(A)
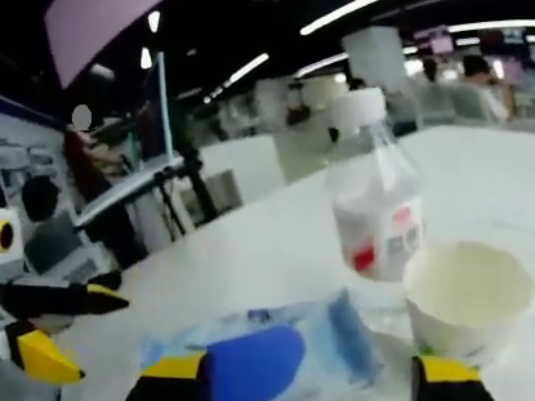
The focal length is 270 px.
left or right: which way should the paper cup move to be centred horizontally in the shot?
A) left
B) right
A
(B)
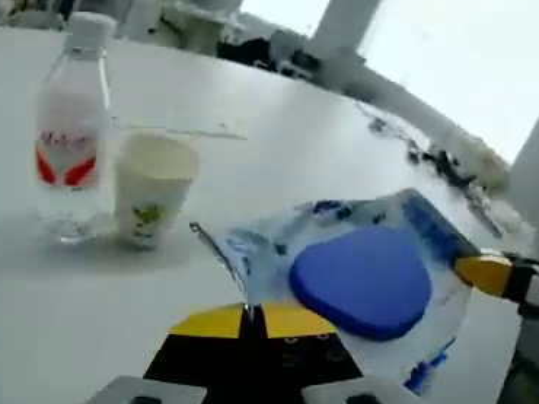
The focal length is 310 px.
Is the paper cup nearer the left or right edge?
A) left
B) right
A
